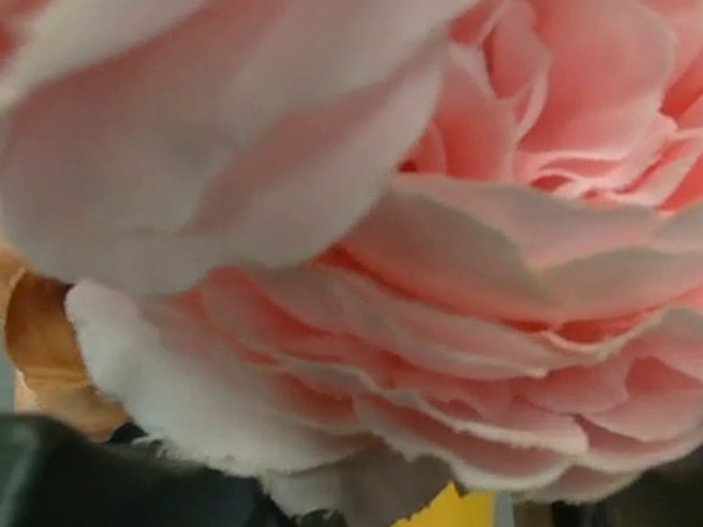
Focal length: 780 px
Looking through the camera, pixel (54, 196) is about 2.4 inches away.
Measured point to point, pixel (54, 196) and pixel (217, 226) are 0.5 inches apart.
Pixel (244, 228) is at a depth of 2.3 inches.
